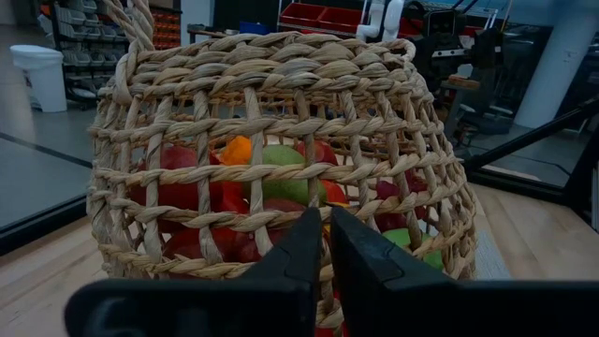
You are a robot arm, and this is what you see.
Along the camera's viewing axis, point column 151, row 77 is 0.2m out.
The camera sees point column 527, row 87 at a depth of 4.6m.
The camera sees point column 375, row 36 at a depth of 2.2m.
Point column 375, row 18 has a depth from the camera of 2.2m.
